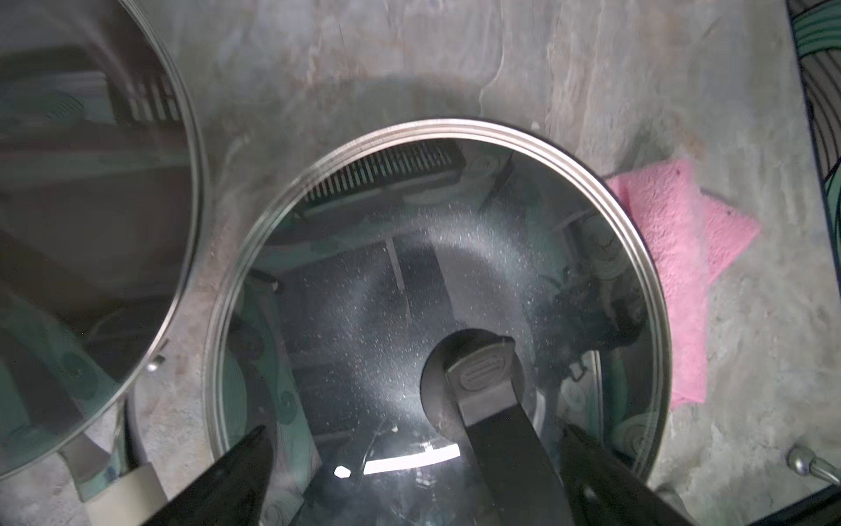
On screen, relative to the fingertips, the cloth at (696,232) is higher.
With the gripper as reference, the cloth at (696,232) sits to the right.
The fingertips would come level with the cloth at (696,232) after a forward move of 20.3 cm.
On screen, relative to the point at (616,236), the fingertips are lower.
